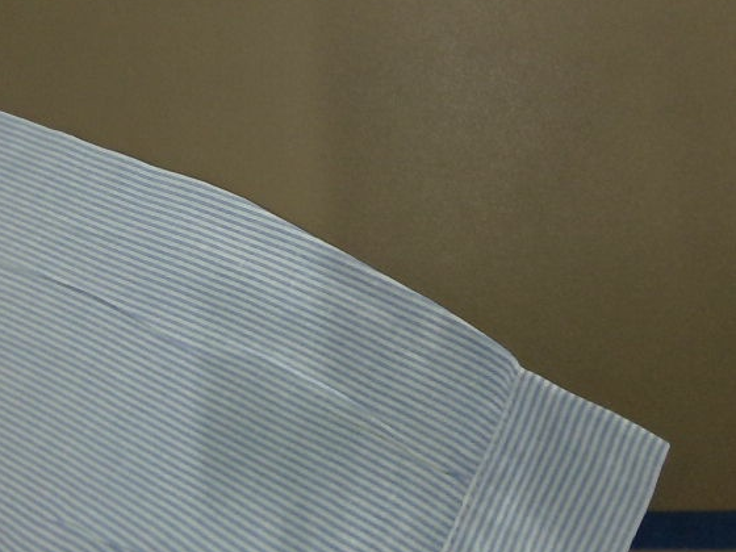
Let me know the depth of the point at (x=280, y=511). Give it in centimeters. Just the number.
18.2
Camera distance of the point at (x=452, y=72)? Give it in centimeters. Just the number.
20.4
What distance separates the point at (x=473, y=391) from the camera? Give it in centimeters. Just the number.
18.0
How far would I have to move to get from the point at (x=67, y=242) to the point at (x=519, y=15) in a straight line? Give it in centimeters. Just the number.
17.6
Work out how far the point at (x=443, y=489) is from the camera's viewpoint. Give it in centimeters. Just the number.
17.6
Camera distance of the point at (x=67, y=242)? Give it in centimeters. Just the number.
21.6
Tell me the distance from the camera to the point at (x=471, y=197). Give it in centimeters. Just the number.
19.3
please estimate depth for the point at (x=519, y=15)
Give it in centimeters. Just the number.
20.5
